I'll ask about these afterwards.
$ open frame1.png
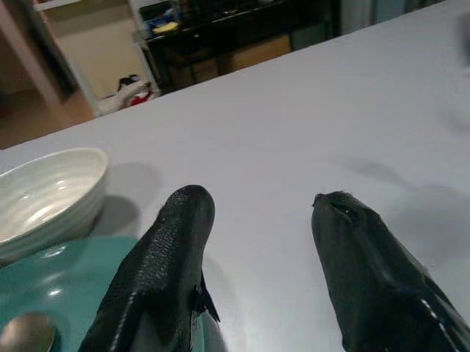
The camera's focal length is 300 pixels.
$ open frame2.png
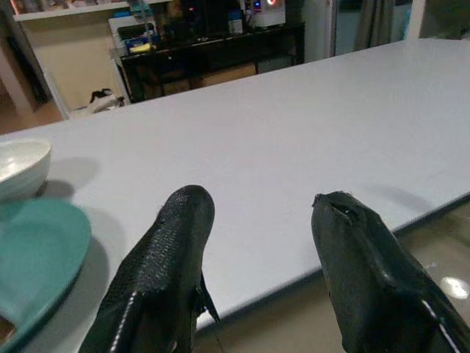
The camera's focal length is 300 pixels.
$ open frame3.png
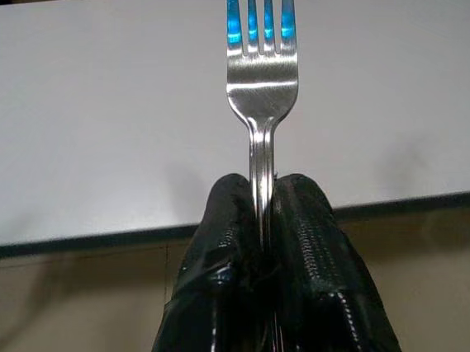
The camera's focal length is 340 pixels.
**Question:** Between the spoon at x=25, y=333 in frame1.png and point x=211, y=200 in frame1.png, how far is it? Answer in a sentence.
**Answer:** The vector from point x=211, y=200 in frame1.png to the spoon at x=25, y=333 in frame1.png has a length of 0.212 meters.

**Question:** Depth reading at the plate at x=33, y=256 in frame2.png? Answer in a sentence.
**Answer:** The camera sees the plate at x=33, y=256 in frame2.png at a depth of 0.277 meters.

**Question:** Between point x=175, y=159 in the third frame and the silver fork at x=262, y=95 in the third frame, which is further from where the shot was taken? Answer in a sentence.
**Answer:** Of the pair the silver fork at x=262, y=95 in the third frame and point x=175, y=159 in the third frame, the one farther out is point x=175, y=159 in the third frame.

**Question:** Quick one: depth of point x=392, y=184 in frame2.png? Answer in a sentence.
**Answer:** The range from the camera to point x=392, y=184 in frame2.png is 0.322 meters.

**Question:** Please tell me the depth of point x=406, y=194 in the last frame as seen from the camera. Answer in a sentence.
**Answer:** The camera is separated from point x=406, y=194 in the last frame by 0.215 meters.

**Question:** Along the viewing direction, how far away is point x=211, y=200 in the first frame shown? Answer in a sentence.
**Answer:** The distance from the camera to point x=211, y=200 in the first frame shown is 0.101 meters.

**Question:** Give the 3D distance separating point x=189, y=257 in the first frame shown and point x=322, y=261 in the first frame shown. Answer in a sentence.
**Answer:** The distance separating point x=189, y=257 in the first frame shown and point x=322, y=261 in the first frame shown is roughly 0.049 meters.

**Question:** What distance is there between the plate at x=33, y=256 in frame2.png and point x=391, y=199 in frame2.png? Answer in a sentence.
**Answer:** The vector from the plate at x=33, y=256 in frame2.png to point x=391, y=199 in frame2.png has a length of 0.351 meters.

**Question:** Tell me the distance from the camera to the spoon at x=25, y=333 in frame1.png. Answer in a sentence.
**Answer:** The spoon at x=25, y=333 in frame1.png appears at a camera distance of 0.216 meters.

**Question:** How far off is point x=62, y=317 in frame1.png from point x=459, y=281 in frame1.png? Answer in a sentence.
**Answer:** Point x=459, y=281 in frame1.png and point x=62, y=317 in frame1.png sit about 0.287 meters from each other.

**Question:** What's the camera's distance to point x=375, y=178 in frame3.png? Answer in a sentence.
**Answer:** Point x=375, y=178 in frame3.png has a depth from the camera of 0.230 meters.

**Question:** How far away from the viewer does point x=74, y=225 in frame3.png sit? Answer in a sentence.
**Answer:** Point x=74, y=225 in frame3.png is at a depth of 0.224 meters.

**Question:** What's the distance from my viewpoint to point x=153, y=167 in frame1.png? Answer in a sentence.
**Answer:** The depth of point x=153, y=167 in frame1.png is 0.401 meters.

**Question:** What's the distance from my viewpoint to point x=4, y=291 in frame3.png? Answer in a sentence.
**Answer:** The range from the camera to point x=4, y=291 in frame3.png is 0.905 meters.

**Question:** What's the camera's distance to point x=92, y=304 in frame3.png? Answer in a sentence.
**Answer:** The distance between the lens and point x=92, y=304 in frame3.png is 0.858 meters.

